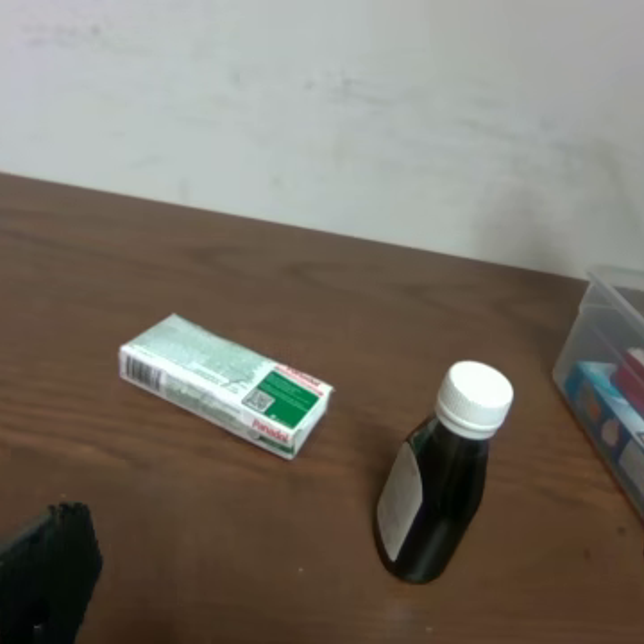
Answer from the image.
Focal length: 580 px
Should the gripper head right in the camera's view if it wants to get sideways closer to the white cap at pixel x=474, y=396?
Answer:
yes
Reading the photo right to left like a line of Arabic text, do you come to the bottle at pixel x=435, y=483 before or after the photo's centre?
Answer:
before
